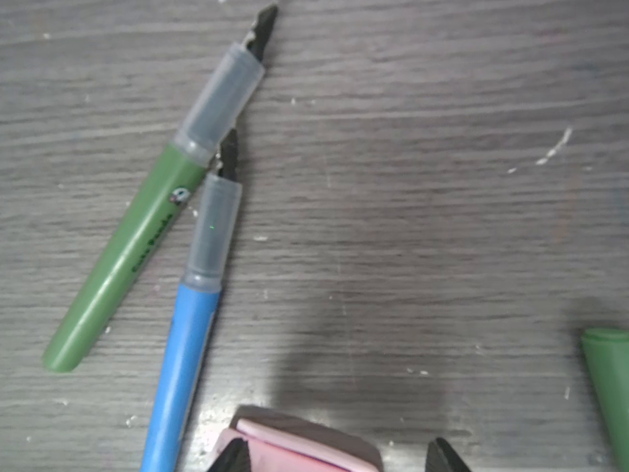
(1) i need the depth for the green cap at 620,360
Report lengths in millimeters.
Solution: 87 mm
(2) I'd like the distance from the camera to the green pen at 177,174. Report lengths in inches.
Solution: 3.6 in
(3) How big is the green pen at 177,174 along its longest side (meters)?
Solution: 0.122 m
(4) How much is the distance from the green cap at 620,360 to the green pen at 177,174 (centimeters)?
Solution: 13.1 cm
